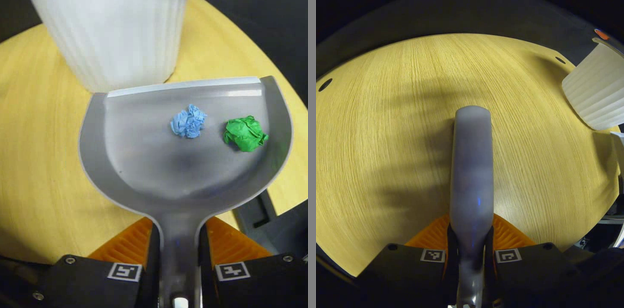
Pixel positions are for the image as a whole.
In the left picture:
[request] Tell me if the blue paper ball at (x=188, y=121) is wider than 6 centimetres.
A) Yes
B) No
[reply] B
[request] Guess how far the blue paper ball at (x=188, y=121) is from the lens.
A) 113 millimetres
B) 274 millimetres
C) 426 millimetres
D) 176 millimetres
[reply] D
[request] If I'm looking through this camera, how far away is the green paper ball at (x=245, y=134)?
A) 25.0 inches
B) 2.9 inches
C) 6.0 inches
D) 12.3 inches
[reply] C
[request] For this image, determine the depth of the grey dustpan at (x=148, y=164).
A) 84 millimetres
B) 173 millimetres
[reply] B
